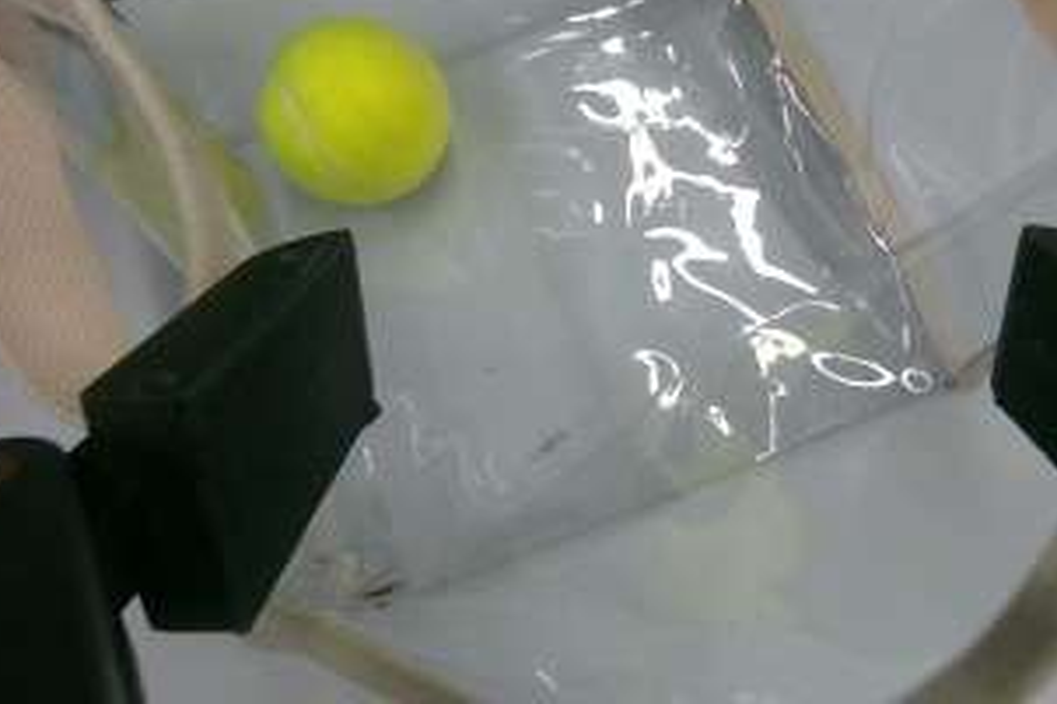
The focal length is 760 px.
After a horizontal flip of this frame, like a selfie preview, where would the bag at (712, 390) appear: right or left?
a) left
b) right
=> a) left
Turned upside down by a half turn, would the image show the ball at (355, 110) in its left half?
a) yes
b) no
=> b) no
